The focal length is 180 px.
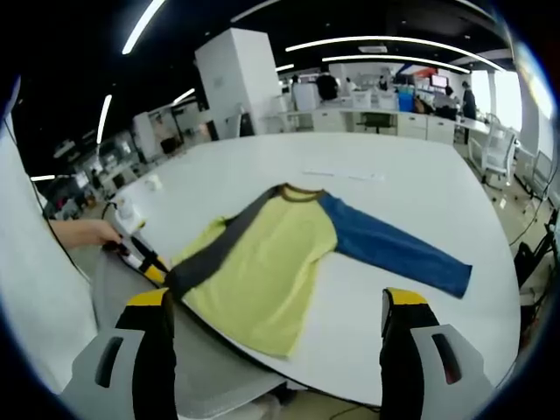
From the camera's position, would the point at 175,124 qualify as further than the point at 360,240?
Yes

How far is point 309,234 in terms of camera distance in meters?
0.404

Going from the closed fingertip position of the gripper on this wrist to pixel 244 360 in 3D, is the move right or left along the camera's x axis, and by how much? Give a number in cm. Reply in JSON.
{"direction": "left", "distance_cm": 6.2}

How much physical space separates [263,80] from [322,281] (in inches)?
135.62

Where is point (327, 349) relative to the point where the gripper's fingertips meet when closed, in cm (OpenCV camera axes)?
(6.2, 14.4, 7.6)

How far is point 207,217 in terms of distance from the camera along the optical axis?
566 millimetres

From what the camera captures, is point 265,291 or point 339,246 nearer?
point 265,291

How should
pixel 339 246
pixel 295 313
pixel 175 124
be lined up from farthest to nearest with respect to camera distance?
pixel 175 124 > pixel 339 246 > pixel 295 313

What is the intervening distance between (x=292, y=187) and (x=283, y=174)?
144 millimetres

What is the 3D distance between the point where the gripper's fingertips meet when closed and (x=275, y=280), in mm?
213

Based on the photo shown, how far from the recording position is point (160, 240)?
1.695ft

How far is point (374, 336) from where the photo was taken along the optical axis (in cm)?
19.9

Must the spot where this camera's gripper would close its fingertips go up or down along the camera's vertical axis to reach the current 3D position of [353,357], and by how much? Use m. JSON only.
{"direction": "down", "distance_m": 0.151}

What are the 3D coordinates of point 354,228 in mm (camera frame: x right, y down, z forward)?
(174, 41, 387)

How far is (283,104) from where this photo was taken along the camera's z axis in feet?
8.229

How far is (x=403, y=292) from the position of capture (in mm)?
81

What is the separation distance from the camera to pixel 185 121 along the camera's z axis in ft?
16.714

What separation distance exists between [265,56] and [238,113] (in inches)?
51.76

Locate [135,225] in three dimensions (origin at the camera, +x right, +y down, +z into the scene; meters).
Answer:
(-0.299, 0.032, 0.309)

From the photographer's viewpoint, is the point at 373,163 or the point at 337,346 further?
the point at 373,163

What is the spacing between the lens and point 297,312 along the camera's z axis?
0.262 metres

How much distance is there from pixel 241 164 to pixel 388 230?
0.752m

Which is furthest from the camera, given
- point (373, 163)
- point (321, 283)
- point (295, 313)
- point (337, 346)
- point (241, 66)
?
point (241, 66)

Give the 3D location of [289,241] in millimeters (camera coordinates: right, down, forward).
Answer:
(28, 68, 404)

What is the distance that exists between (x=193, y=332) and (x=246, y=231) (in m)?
0.277

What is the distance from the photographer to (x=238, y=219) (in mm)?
485

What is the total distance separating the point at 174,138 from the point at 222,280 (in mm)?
6453
